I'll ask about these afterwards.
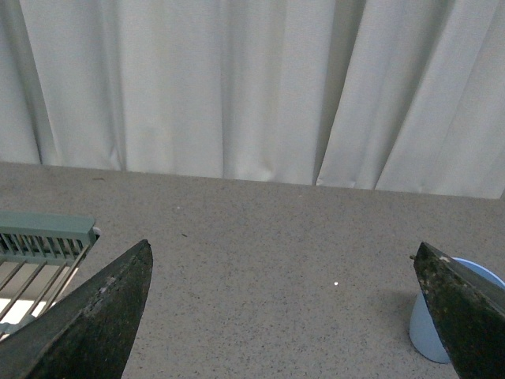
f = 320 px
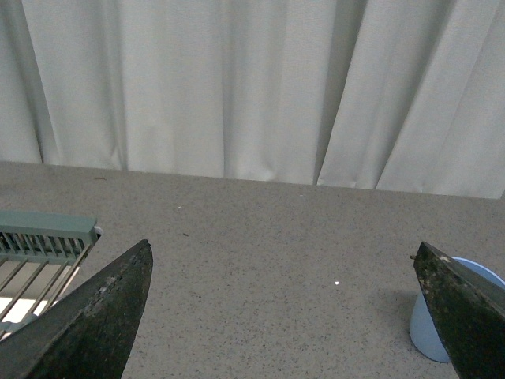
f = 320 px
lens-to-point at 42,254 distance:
0.491 m
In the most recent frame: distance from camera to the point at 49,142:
0.653 m
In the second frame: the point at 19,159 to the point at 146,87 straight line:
0.336 m
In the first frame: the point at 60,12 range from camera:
0.509 m
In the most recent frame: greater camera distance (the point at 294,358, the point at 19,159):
the point at 19,159
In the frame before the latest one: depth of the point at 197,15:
0.501 m
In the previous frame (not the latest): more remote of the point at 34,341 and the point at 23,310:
the point at 23,310
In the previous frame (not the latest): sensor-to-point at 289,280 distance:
0.448 m
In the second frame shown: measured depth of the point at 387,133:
0.608 m
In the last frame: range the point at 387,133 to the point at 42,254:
0.641 m
